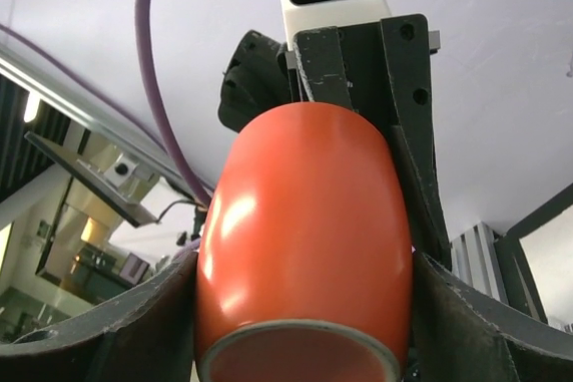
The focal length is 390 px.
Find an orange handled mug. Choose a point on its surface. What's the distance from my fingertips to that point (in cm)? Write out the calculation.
Where the fingertips would meet: at (309, 259), depth: about 14.9 cm
Orange handled mug: at (305, 263), depth: about 10.3 cm
Forward = object depth - fingertip depth = 10.3 - 14.9 = -4.6 cm
Right of the fingertips: about 0.0 cm
Down from the fingertips: about -0.5 cm
Straight-line distance = sqrt(forward^2 + right^2 + down^2) = sqrt((-4.6)^2 + 0.0^2 + (-0.5)^2) = 4.6 cm
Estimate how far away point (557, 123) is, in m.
0.58
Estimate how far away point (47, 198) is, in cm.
408.5
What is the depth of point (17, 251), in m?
4.12
